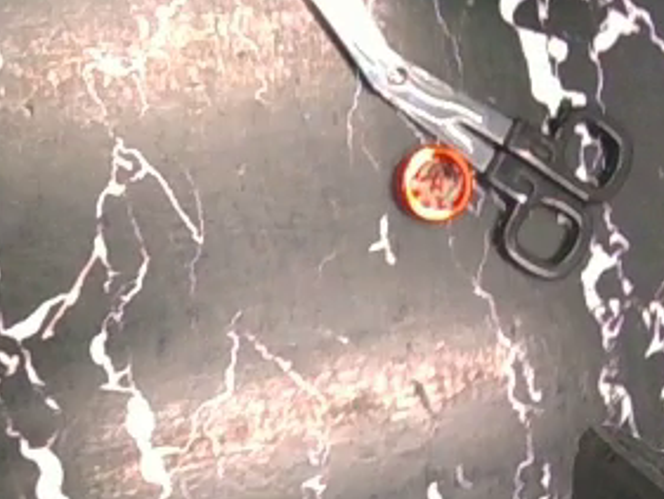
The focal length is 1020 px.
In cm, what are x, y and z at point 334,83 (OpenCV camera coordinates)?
(0.0, -5.4, 34.4)

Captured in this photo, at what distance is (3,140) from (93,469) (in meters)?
0.107

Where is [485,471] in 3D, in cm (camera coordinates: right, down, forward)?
(5.4, 7.9, 36.2)

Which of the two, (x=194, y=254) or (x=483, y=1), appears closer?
(x=194, y=254)

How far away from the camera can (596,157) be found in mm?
373

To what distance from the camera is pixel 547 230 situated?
0.368 m

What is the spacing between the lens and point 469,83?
1.175ft

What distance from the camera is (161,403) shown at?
0.329 meters

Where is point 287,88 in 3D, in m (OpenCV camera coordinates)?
(-0.015, -0.052, 0.340)

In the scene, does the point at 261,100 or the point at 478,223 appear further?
the point at 478,223

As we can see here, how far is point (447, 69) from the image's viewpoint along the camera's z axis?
0.356 metres

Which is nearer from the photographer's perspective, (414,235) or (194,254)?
(194,254)

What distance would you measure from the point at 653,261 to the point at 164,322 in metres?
0.180

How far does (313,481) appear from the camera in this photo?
0.344 m

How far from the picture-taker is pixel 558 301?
0.370 meters

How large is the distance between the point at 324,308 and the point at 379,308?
19 millimetres

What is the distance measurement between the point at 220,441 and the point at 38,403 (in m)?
0.060

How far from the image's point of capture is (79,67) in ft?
1.051

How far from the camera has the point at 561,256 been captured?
14.43 inches

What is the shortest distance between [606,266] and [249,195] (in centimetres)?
13.4

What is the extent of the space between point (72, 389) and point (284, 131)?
10.8 cm
